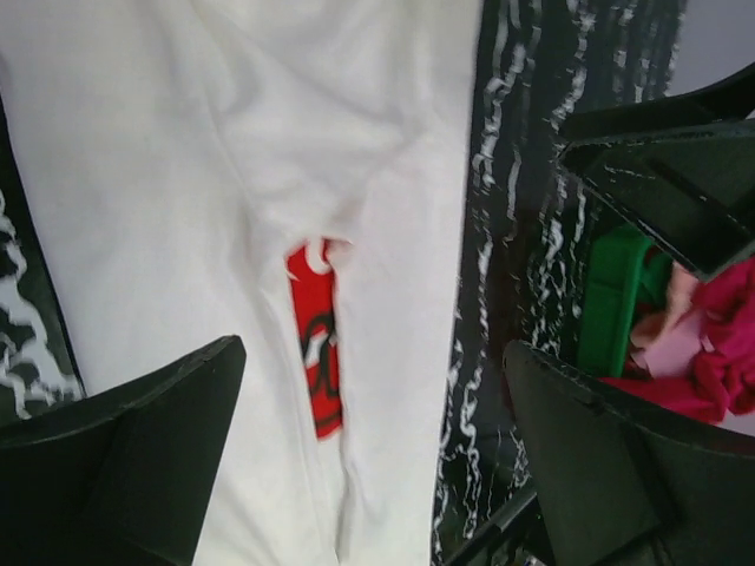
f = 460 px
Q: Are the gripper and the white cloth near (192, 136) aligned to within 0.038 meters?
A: No
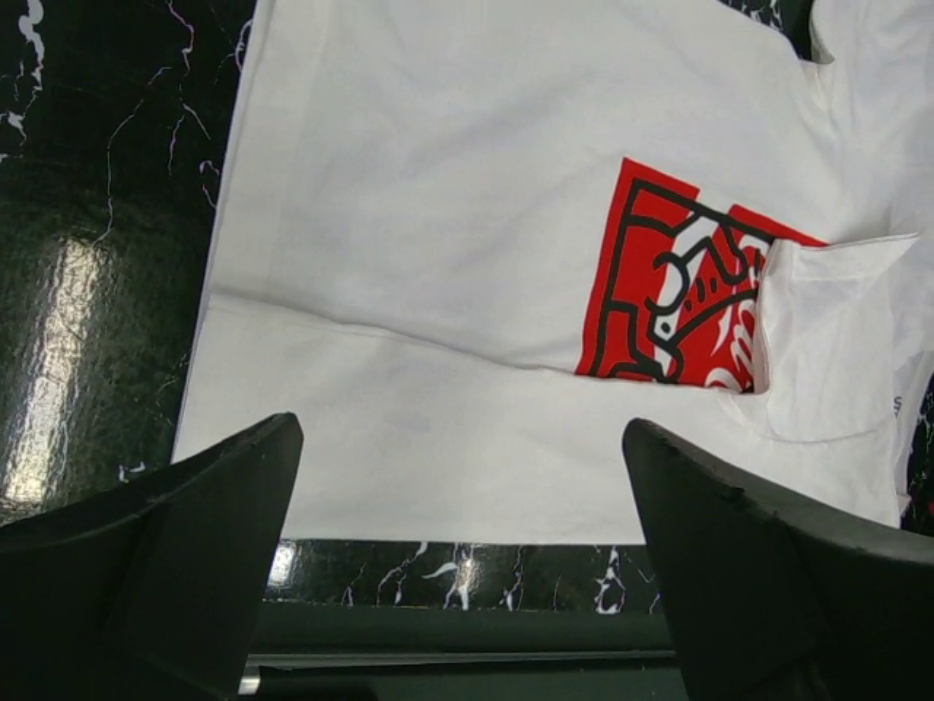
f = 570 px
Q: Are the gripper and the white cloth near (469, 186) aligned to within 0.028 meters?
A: No
